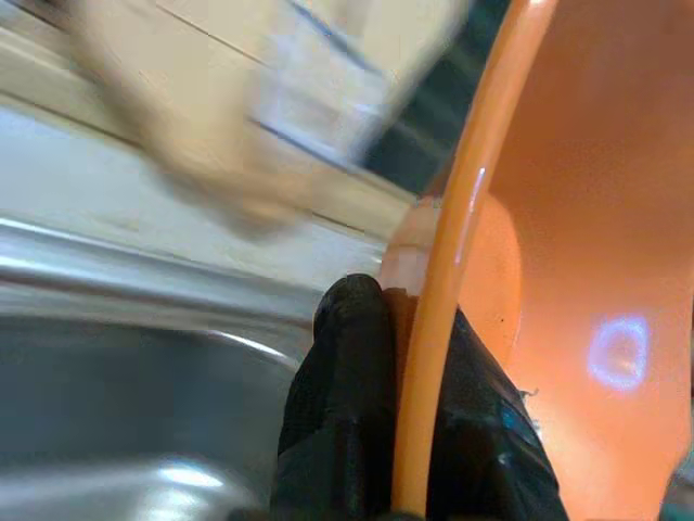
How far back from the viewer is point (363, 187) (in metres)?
0.54

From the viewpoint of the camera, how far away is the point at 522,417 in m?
0.06

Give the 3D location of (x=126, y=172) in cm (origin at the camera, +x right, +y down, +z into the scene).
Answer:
(-19.1, -7.6, 37.3)

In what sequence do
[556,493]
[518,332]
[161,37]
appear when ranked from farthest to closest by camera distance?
[161,37] > [518,332] > [556,493]

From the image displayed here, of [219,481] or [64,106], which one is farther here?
[219,481]

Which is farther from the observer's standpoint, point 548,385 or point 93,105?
point 93,105

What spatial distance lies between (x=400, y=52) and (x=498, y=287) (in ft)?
1.26

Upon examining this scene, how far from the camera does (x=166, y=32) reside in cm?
33.8

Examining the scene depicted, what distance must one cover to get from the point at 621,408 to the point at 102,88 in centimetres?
40.0

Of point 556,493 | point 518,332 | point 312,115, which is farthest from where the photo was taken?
point 312,115

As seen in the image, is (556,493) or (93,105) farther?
(93,105)

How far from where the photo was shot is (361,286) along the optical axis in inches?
3.27

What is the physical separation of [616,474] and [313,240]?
0.40 meters

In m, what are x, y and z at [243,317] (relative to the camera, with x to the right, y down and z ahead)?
(-0.107, 0.056, 0.438)

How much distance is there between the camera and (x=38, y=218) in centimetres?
34.8

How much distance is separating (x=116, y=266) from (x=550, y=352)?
1.136ft

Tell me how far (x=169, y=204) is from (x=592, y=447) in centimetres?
37.1

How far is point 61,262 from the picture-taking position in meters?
0.34

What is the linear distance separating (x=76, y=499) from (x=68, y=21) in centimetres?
37.1

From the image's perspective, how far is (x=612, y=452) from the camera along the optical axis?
153mm

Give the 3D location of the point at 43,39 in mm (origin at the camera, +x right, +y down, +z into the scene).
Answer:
(-234, -169, 334)

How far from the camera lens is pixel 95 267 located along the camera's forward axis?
1.179ft

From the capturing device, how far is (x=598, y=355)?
0.16 metres
